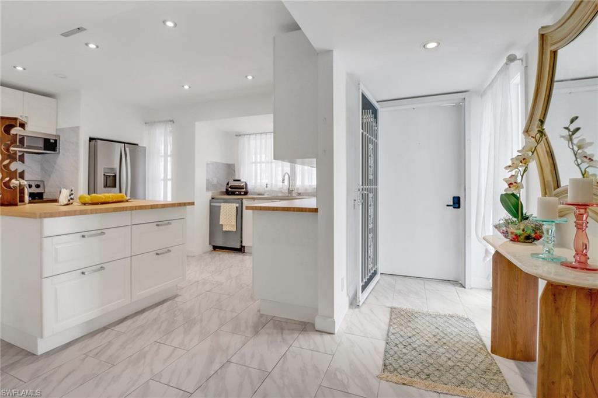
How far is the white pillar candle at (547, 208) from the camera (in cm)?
133.9
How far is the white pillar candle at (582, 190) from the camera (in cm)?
121.4
